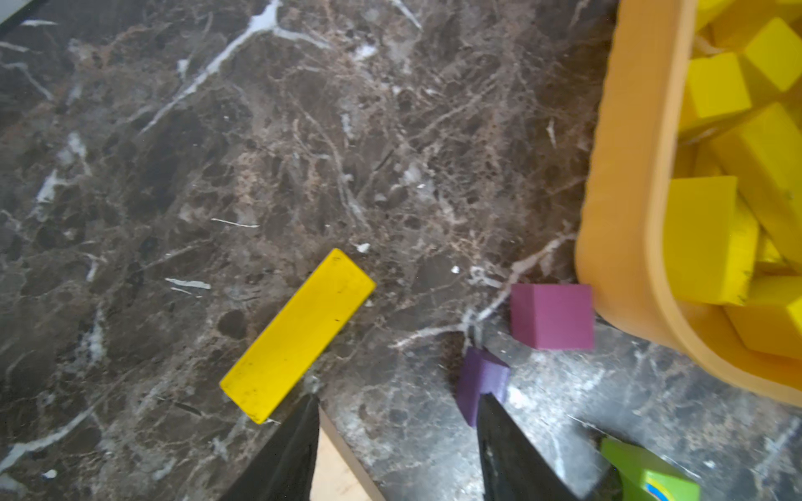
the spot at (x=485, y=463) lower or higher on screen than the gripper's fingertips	Lower.
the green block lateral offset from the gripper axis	12.1 centimetres to the right.
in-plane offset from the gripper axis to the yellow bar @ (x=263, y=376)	7.0 centimetres to the left, then 3.3 centimetres down.
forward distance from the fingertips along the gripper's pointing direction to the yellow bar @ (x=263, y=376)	4.0 centimetres.
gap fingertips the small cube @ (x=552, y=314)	9.0 centimetres.
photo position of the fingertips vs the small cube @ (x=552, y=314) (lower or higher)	Lower.
